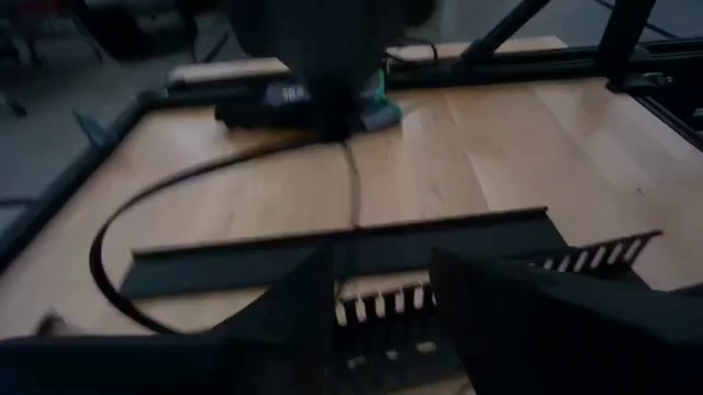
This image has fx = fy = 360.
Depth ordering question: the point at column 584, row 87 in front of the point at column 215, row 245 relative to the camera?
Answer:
no
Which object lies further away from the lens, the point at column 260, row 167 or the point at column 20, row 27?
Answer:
In this photo, of the point at column 260, row 167 and the point at column 20, row 27, the more distant one is the point at column 20, row 27.
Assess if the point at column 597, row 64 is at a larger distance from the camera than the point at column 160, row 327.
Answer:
yes
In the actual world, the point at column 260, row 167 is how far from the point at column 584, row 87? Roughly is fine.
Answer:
The estimated distance from the point at column 584, row 87 to the point at column 260, row 167 is 469mm.
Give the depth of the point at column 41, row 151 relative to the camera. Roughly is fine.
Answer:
The point at column 41, row 151 lies at roughly 2106mm from the camera.
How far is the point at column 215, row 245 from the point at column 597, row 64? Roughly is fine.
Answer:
The point at column 597, row 64 lies at a distance from the point at column 215, row 245 of about 582mm.
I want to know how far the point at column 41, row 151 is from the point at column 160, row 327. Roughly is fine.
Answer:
Between the point at column 41, row 151 and the point at column 160, row 327, the distance is 2536mm.
